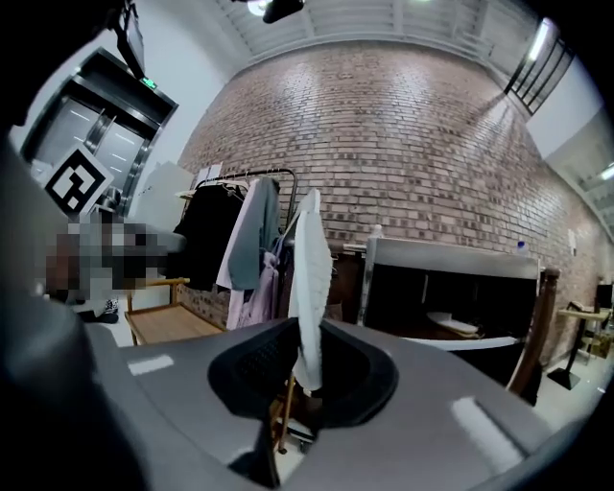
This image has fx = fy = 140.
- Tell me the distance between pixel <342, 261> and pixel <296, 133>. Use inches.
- approx. 50.1 inches
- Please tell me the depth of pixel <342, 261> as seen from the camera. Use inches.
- approx. 18.1 inches
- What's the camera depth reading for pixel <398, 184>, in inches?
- approx. 32.8 inches
